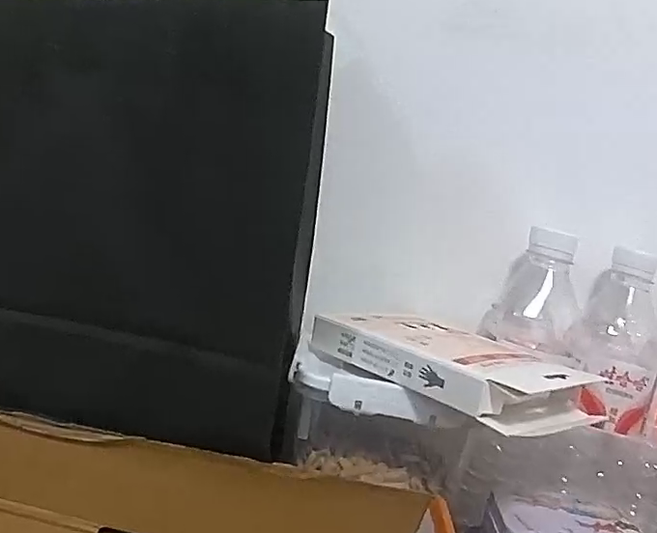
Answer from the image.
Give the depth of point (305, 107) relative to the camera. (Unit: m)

Relative to the camera, point (305, 107) sits at a depth of 0.373 m.

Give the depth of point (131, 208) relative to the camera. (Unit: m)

Relative to the camera, point (131, 208) sits at a depth of 0.395 m.

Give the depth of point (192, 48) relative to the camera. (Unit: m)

Relative to the camera, point (192, 48) sits at a depth of 0.382 m.

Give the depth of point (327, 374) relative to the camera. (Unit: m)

Relative to the camera, point (327, 374) sits at a depth of 0.401 m.

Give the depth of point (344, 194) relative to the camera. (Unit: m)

Relative to the camera, point (344, 194) sits at a depth of 0.502 m.

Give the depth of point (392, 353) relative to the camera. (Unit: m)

Relative to the camera, point (392, 353) sits at a depth of 0.395 m.

